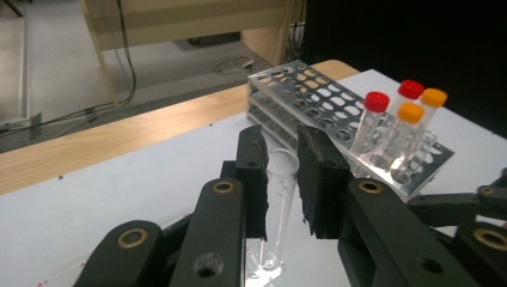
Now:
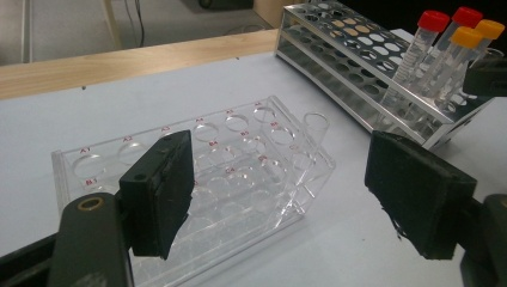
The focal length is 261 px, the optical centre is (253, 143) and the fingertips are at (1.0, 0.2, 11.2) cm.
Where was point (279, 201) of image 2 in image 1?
out of view
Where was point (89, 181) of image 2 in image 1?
out of view
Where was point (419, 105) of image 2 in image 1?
[375, 177]
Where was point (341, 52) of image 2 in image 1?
[302, 121]
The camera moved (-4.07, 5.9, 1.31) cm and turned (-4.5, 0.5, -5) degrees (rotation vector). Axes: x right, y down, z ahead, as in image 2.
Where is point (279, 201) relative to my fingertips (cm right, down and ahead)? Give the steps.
Same point in image 1: out of view, so can't triangulate
Depth by eye ≈ 17.7 cm
Right of the camera = (x - centre x) · depth / focal length = (279 - 253) · 17.7 / 261 = 1.8 cm
Down from the camera = (y - centre y) · depth / focal length = (201 - 143) · 17.7 / 261 = 3.9 cm
From the fingertips = (right, down, depth) - fingertips = (1.8, 3.9, 17.7) - (1.0, 0.2, 11.2) = (0.8, 3.7, 6.5) cm
Between the fingers? no
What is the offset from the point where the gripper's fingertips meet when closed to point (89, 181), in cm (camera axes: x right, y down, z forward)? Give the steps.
Same point in image 1: out of view, so can't triangulate
Depth by eye ≈ 14.2 cm
Right of the camera = (x - centre x) · depth / focal length = (89 - 253) · 14.2 / 261 = -8.9 cm
Down from the camera = (y - centre y) · depth / focal length = (181 - 143) · 14.2 / 261 = 2.1 cm
From the fingertips = (right, down, depth) - fingertips = (-8.9, 2.1, 14.2) - (1.0, 0.2, 11.2) = (-9.9, 1.9, 3.0) cm
Between the fingers? no
